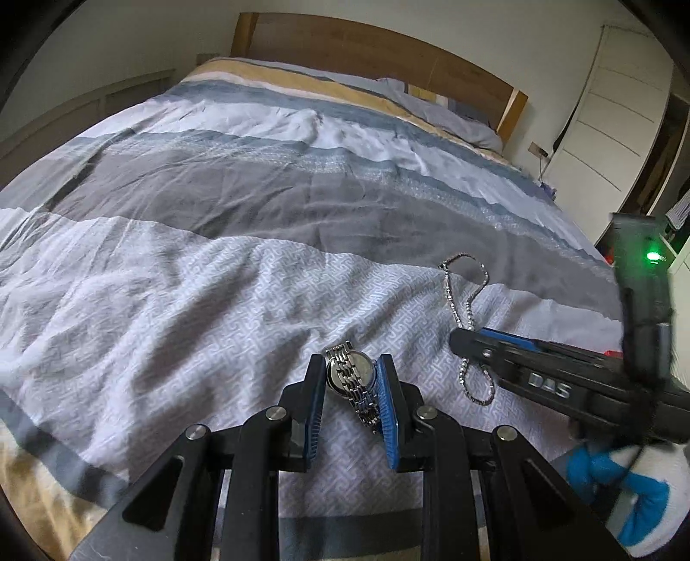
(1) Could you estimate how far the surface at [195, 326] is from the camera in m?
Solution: 0.130 m
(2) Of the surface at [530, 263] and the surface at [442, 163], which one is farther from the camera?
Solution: the surface at [442, 163]
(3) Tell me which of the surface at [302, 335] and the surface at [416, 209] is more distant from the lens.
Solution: the surface at [416, 209]
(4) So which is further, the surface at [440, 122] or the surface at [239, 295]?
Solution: the surface at [440, 122]
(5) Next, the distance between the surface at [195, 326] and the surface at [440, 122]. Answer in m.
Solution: 1.414 m
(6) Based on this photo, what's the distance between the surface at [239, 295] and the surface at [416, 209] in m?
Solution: 0.233 m
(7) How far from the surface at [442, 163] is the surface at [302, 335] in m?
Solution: 0.567 m
